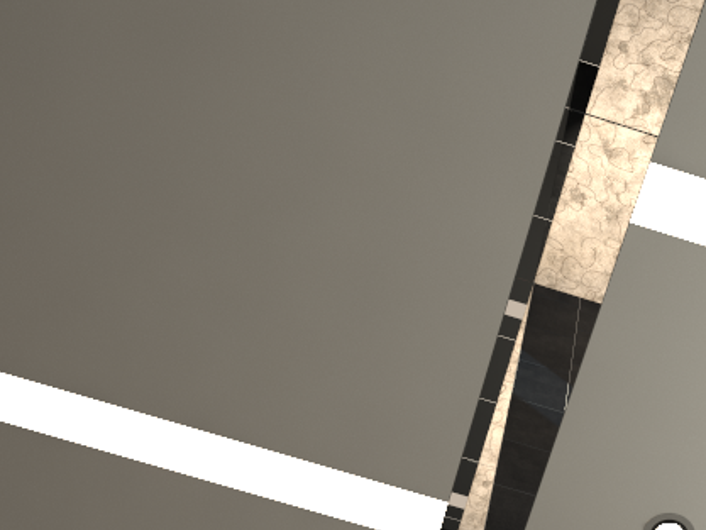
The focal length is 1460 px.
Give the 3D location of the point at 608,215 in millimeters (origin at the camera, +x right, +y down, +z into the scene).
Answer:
(806, -153, 4805)

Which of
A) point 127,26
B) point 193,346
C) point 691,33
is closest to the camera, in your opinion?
point 691,33

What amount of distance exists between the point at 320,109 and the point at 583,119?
807 millimetres

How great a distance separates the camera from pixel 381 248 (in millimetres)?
4991

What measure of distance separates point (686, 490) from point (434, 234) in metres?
1.25

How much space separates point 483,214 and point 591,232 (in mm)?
350

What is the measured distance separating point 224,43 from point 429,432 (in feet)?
4.60

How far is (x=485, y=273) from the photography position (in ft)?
16.3

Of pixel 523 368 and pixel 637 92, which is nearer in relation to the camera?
pixel 637 92

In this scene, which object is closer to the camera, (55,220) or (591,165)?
(591,165)

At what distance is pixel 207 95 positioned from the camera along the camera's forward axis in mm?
4913

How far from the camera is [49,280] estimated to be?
17.3 ft

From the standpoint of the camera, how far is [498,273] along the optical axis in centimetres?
495

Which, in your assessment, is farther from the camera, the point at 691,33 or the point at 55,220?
the point at 55,220

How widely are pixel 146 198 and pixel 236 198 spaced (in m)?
0.30

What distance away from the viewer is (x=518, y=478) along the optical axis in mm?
5210

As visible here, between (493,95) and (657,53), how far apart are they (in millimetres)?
503

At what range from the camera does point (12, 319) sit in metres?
5.35

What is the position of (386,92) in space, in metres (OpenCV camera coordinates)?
(0.11, -0.50, 4.80)

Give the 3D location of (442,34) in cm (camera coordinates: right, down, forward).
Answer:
(27, -65, 471)

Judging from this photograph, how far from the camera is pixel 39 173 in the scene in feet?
16.8

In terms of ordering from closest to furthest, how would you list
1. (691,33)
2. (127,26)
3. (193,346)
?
1. (691,33)
2. (127,26)
3. (193,346)

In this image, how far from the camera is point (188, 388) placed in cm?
532
